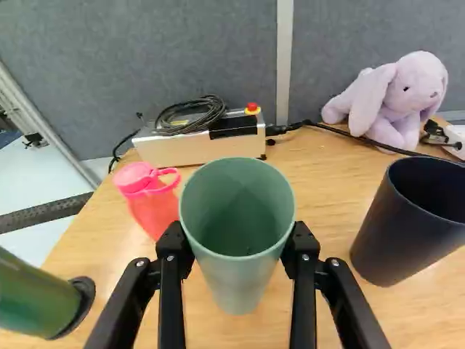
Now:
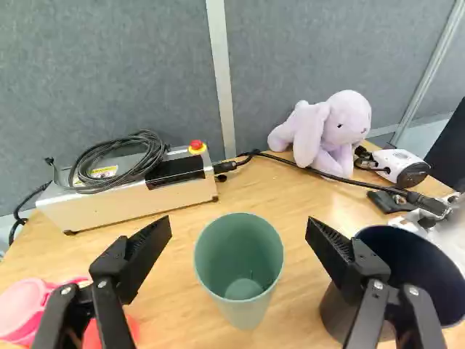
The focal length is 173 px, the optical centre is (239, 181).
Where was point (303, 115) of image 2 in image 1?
[365, 79]
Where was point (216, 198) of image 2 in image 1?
[264, 156]
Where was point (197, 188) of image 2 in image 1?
[250, 143]
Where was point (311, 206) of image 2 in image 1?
[358, 173]
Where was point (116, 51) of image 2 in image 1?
[196, 21]
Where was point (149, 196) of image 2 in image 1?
[210, 145]
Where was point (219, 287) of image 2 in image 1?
[259, 213]
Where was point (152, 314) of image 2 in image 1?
hidden
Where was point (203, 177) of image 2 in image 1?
[256, 132]
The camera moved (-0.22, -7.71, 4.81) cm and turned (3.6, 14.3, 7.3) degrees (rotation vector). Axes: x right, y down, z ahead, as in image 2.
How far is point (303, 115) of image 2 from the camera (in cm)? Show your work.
Match in image 1: (365, 79)
Lens distortion: small
Corrected for the turn = (365, 79) rotated by (-3.6, -14.3, -7.3) degrees = (295, 94)
Parallax in y = 94 - 115 = -21 px
Pixels from centre = 94 - 181 = -87 px
Depth = (focal length * move down - pixels from centre * move ahead) / parallax = (173 * (-7.71) - (-87) * 4.81) / (-21) = (-1333.83 - (-418.47)) / (-21) = -915.36 / (-21) = 43.6 cm
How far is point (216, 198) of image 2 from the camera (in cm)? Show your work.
Match in image 1: (264, 156)
Lens distortion: small
Corrected for the turn = (264, 156) rotated by (-3.6, -14.3, -7.3) degrees = (218, 167)
Parallax in y = 167 - 198 = -31 px
Pixels from centre = 167 - 181 = -14 px
Depth = (focal length * move down - pixels from centre * move ahead) / parallax = (173 * (-7.71) - (-14) * 4.81) / (-31) = (-1333.83 - (-67.34)) / (-31) = -1266.49 / (-31) = 40.9 cm
